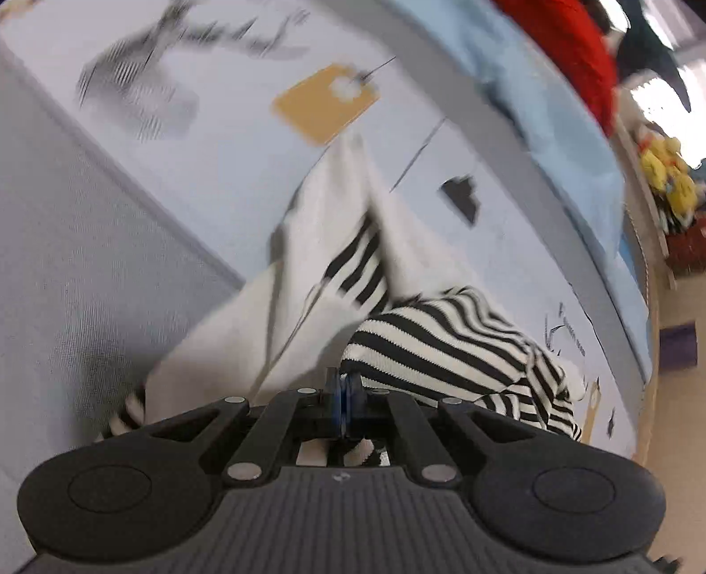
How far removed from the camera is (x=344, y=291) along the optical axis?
21.8cm

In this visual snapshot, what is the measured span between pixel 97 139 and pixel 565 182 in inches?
25.85

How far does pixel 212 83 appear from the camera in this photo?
0.206 meters

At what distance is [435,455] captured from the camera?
6.4cm

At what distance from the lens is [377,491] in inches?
2.09

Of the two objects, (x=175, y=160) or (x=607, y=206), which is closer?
(x=175, y=160)

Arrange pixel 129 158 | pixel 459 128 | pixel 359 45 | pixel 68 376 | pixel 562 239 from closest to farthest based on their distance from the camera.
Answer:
pixel 68 376 < pixel 129 158 < pixel 359 45 < pixel 459 128 < pixel 562 239

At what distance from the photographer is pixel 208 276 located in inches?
7.29

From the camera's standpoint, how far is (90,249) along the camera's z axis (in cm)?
14.8

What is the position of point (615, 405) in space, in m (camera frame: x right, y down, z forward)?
(0.600, 0.262, 0.536)

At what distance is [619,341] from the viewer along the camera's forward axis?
0.591 m

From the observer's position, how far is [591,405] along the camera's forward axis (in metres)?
0.445

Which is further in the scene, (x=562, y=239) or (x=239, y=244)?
(x=562, y=239)

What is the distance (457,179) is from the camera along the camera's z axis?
337 mm

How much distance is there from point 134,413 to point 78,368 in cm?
4.2

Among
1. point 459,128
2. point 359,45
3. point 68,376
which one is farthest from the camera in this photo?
point 459,128

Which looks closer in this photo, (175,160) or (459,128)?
(175,160)

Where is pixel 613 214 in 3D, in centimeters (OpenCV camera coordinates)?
(53.3, -15.1, 50.9)

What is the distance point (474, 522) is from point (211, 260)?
0.620ft

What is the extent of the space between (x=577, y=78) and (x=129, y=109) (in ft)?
2.163

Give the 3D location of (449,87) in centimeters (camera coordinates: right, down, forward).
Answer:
(13.5, -27.7, 38.5)

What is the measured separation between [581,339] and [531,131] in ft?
1.177

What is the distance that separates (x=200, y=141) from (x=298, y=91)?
4.04 inches
